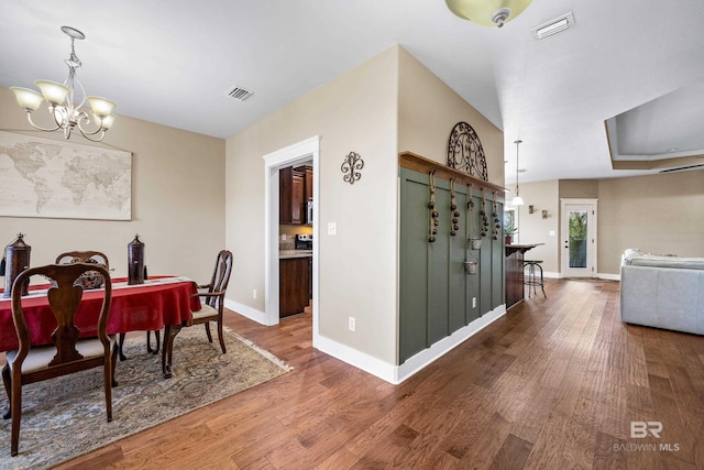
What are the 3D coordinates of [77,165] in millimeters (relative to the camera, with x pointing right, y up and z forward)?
(-3261, 823, 3436)

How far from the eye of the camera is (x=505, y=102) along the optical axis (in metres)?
3.38

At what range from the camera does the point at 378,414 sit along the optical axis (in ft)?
6.26

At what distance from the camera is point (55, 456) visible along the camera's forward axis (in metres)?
1.53

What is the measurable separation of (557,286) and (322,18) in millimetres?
7088

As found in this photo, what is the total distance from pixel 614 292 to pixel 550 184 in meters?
3.36

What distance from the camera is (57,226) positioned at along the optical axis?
132 inches

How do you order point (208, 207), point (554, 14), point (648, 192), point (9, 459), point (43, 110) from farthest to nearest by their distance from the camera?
point (648, 192) → point (208, 207) → point (43, 110) → point (554, 14) → point (9, 459)

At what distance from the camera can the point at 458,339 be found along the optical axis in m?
3.07

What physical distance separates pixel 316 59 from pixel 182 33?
1046mm

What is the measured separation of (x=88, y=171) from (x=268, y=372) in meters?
3.33

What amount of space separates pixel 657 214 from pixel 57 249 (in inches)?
457

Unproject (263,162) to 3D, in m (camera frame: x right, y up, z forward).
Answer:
(-1.18, 0.97, 3.87)

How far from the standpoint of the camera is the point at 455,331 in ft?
9.97

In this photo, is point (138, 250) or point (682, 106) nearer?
point (138, 250)

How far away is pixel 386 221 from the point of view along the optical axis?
7.79ft

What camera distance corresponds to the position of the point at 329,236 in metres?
2.91

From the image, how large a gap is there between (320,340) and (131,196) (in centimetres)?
314

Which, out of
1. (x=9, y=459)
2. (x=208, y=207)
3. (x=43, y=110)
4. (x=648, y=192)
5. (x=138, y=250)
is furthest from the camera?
(x=648, y=192)

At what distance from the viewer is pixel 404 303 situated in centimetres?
238

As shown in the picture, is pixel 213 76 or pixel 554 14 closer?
pixel 554 14

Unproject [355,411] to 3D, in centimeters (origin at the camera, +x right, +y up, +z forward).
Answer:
(3, -119, 195)

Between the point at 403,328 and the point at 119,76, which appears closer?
the point at 403,328
